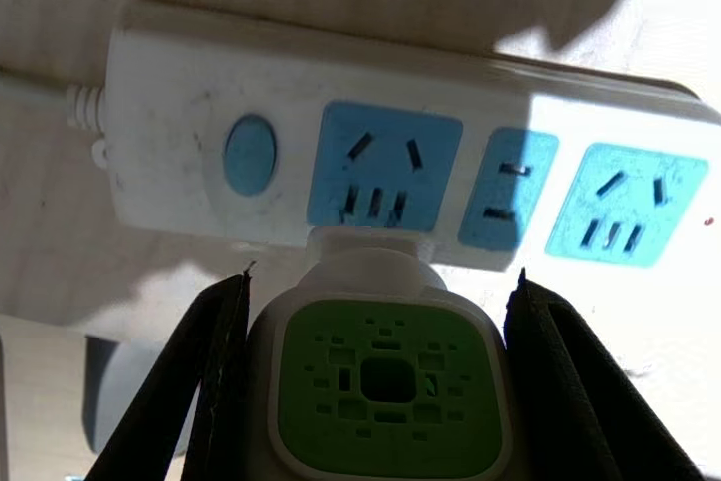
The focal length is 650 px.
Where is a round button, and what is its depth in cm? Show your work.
Pixel: (249, 142)
Opposite edges: (250, 115), (250, 196)
Size in the image = 196 - 115 = 81 px
Real size ~ 2.0 cm
Distance from the camera = focal length * real size / size in the image = 650 * 2.0 / 81 = 16.0 cm
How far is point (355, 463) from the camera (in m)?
0.09
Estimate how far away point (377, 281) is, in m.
0.12
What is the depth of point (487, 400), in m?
0.10
